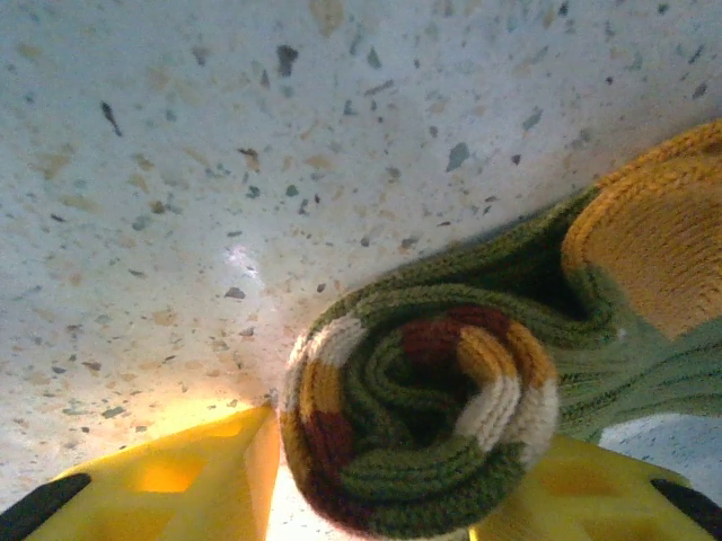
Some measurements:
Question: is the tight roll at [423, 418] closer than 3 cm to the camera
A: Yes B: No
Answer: B: No

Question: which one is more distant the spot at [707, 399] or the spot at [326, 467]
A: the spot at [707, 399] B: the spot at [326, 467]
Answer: A: the spot at [707, 399]

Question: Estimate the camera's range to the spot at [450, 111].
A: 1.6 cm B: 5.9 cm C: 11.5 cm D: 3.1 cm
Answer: B: 5.9 cm

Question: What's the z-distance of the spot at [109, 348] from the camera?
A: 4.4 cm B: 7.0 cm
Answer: B: 7.0 cm

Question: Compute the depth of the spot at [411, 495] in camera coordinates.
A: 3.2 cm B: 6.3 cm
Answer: B: 6.3 cm

